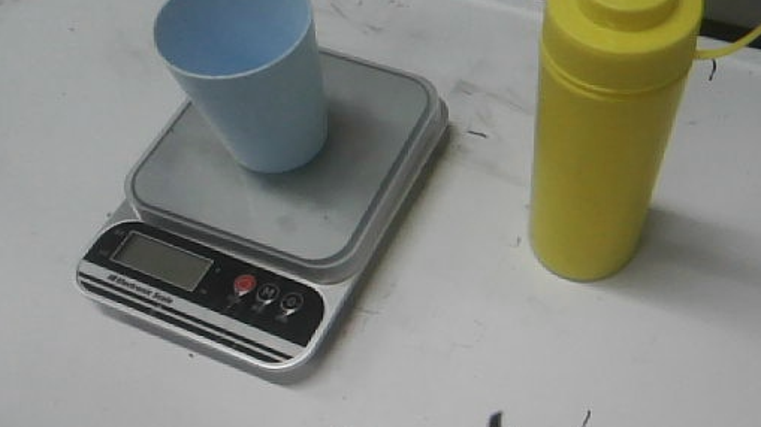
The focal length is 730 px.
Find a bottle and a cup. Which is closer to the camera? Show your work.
Bottle: pixel (621, 18), depth ≈ 27.3 cm
Cup: pixel (236, 41), depth ≈ 38.5 cm
Depths: 27.3 < 38.5
Closer to the camera: bottle
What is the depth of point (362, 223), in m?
0.392
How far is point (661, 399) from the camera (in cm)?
37.9
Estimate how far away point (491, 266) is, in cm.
42.0
